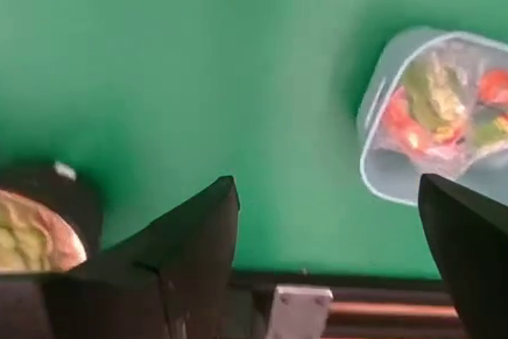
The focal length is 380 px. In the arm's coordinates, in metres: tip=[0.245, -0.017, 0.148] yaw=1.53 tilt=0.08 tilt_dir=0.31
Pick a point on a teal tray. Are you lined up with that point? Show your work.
Teal tray: pixel (502, 135)
Spot straight below the gripper: (300, 63)
Offset right in the image ≈ 0.133 m
Offset up in the image ≈ -0.042 m
Image right, in the arm's axes = (cos(yaw), sin(yaw)) = (cos(1.53), sin(1.53)) = (0.041, 0.999)
Image up, in the arm's axes = (-sin(yaw), cos(yaw)) = (-0.999, 0.041)
Move = offset right × image right + offset up × image up = 0.133 × (0.041, 0.999) + (-0.042) × (-0.999, 0.041) = (0.047, 0.131) m
Target = tip + move = (0.245, -0.017) + (0.047, 0.131) = (0.292, 0.114) m
Length of the move = √(0.047² + 0.131²) = 0.139 m
Lined up (within 0.02 m)? 0.139 ≥ 0.02, so no
